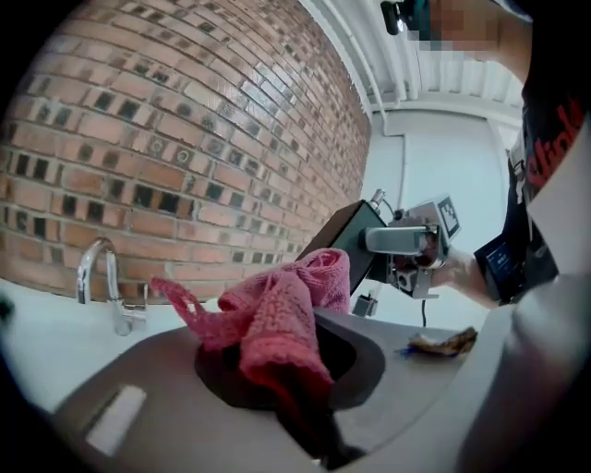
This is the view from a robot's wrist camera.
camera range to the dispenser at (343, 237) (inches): 5.6
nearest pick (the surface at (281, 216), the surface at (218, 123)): surface at (218, 123)
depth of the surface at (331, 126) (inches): 27.7
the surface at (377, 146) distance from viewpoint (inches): 49.3
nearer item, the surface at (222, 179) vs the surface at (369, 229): surface at (369, 229)
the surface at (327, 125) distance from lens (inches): 26.5
